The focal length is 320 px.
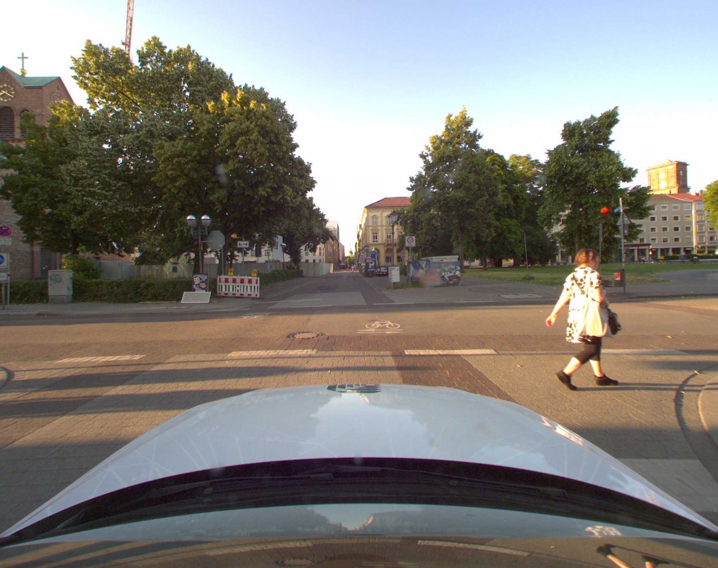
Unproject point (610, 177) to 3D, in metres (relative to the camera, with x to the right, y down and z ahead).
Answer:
(12.80, -5.37, 16.58)

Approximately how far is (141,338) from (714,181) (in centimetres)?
11919

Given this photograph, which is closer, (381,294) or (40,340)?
(40,340)

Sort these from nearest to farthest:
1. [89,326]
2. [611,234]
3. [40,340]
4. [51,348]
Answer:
[51,348]
[40,340]
[89,326]
[611,234]

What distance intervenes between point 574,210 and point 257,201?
17.9m

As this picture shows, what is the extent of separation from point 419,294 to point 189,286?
10364 millimetres

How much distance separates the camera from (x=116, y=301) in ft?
45.5

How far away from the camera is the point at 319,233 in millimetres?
40153

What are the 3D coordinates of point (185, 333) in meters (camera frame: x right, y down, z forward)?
(-3.83, 1.07, 7.11)

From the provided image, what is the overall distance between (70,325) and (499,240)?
36.7 meters

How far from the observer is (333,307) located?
10.8m

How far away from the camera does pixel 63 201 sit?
29.8 metres

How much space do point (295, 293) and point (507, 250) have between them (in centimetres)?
2822

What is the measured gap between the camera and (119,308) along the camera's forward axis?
41.1 feet

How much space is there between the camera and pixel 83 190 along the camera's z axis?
14651 millimetres

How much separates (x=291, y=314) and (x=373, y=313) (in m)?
2.34

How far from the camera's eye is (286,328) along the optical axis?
7.20 m

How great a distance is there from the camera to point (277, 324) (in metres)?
7.65

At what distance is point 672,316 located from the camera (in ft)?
26.1

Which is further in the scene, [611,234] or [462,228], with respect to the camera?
[462,228]

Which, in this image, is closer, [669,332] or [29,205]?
[669,332]

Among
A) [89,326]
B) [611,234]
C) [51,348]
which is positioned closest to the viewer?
[51,348]

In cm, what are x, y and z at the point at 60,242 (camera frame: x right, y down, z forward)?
(-2881, -400, 3008)
